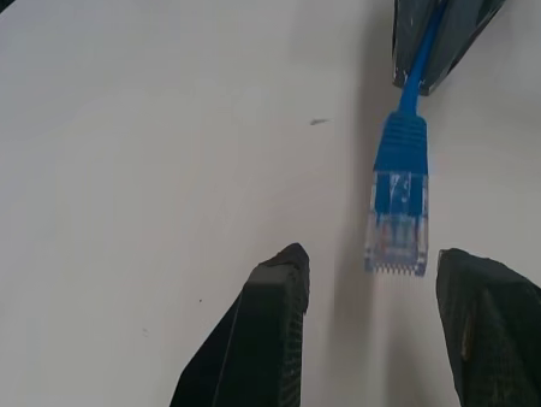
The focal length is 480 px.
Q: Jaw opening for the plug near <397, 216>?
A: 1.2 cm wide.
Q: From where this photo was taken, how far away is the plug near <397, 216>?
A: About 9.6 cm.
